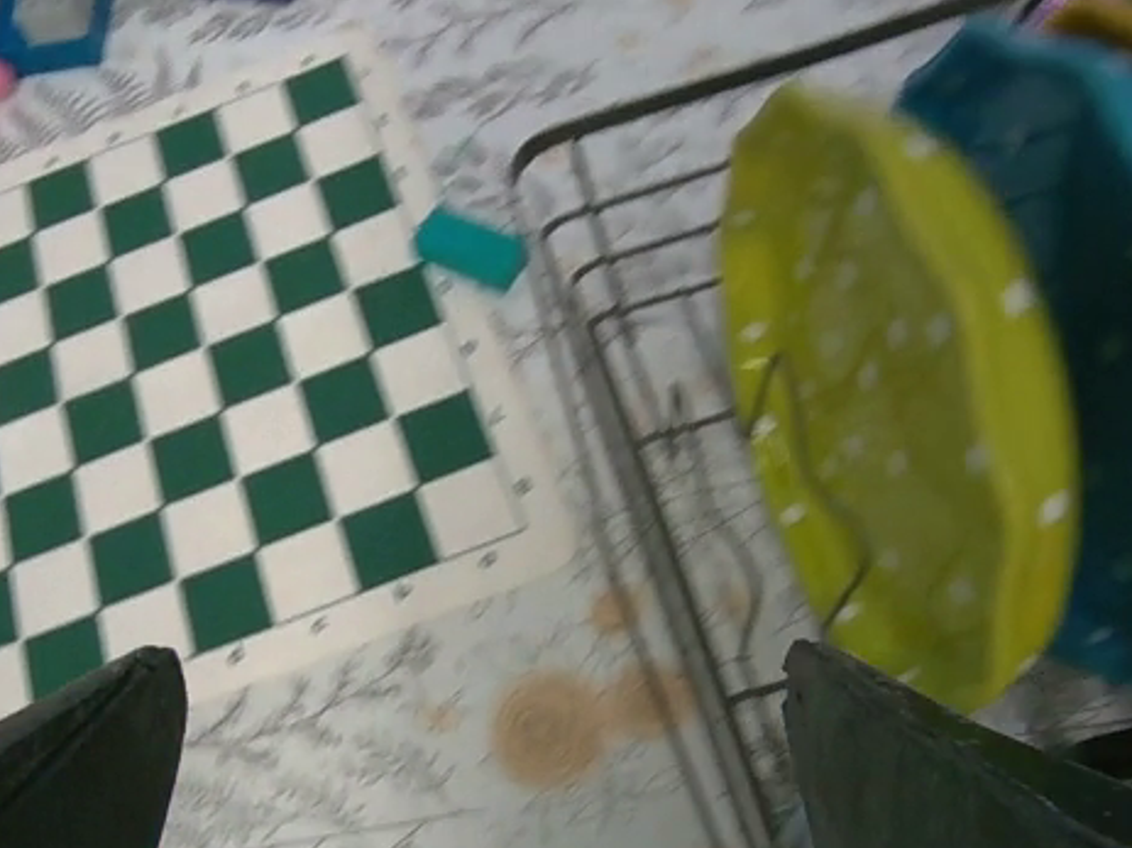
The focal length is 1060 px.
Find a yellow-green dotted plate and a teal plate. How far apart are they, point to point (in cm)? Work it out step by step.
Yellow-green dotted plate: at (891, 338), depth: about 26.6 cm
Teal plate: at (1113, 172), depth: about 25.5 cm
Offset across the image: about 6.4 cm
Depth offset = 26.6 - 25.5 = 1.1 cm
Distance = sqrt(offset across the image^2 + depth offset^2) = sqrt(6.4^2 + 1.1^2) = 6.5 cm
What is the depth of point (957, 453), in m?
0.25
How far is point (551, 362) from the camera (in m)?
0.47
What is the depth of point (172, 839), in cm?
41.4
